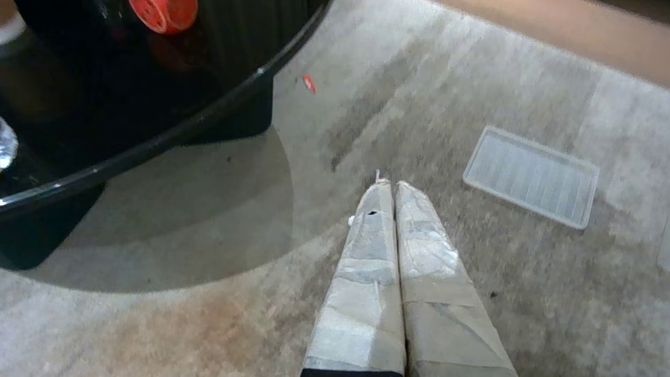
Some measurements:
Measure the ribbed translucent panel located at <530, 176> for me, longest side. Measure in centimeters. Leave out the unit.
27.3
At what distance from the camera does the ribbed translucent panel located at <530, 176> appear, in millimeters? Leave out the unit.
896
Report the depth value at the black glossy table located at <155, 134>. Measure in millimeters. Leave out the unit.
362
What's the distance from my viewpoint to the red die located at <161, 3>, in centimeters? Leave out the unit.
40.6
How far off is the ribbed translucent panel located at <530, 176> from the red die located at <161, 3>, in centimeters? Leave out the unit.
77.2
